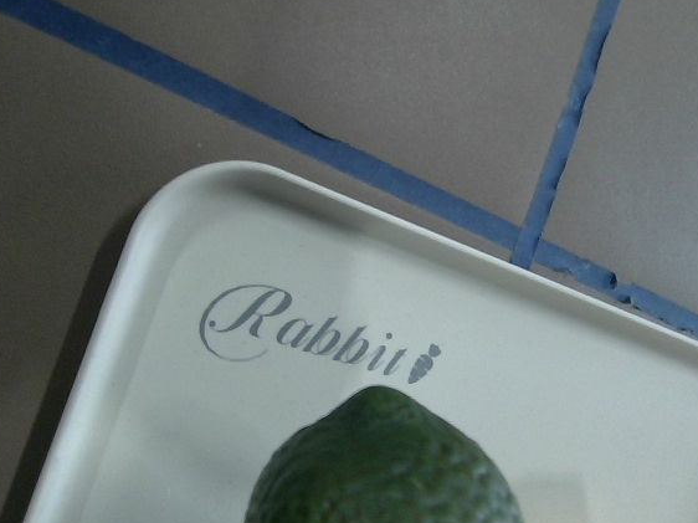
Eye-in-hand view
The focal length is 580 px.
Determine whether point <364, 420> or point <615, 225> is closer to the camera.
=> point <364, 420>
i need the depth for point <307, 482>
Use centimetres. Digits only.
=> 11.8
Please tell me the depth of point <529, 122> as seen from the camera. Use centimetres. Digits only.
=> 23.0
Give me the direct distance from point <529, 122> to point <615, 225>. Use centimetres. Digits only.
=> 6.1
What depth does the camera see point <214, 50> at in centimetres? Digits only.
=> 18.4
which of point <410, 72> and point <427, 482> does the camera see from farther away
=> point <410, 72>
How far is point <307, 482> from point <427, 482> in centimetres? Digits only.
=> 2.5
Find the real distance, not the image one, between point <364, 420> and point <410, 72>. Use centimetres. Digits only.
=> 13.1
